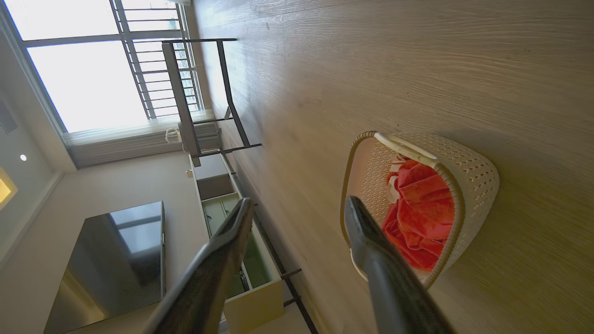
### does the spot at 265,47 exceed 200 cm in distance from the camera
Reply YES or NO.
NO

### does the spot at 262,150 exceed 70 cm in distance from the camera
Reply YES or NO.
YES

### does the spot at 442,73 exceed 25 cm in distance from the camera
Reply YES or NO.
YES

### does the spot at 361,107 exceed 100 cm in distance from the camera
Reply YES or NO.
NO

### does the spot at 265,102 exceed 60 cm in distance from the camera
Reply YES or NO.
YES

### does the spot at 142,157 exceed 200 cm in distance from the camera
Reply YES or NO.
YES

